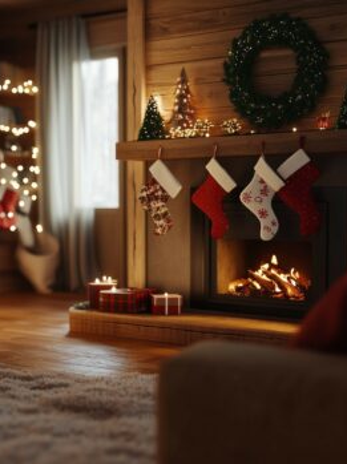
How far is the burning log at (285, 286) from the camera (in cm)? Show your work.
Edge pixels: (271, 273), (304, 299)
True span ≈ 25.1 cm
Span in pixels = √((304 − 271)² + (299 − 273)²) = 42 px
Focal length ≈ 740 px
Distance from the camera = focal length × true span ÷ span in pixels = 740 × 25.1 ÷ 42 = 442.2 cm
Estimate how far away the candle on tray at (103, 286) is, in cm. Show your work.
Edge pixels: (113, 278), (89, 307)
True span ≈ 24.6 cm
Span in pixels = √((113 − 89)² + (307 − 278)²) = 38 px
Distance from the camera = focal length × true span ÷ span in pixels = 740 × 24.6 ÷ 38 = 479.1 cm
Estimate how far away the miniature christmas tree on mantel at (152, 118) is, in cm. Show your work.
Edge pixels: (152, 95), (152, 140)
True span ≈ 27.9 cm
Span in pixels = 140 − 95 = 45 px
Distance from the camera = focal length × true span ÷ span in pixels = 740 × 27.9 ÷ 45 = 458.8 cm
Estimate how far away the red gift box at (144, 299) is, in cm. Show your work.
Edge pixels: (142, 288), (142, 313)
True span ≈ 15.6 cm
Span in pixels = 313 − 288 = 25 px
Distance from the camera = focal length × true span ÷ span in pixels = 740 × 15.6 ÷ 25 = 461.8 cm
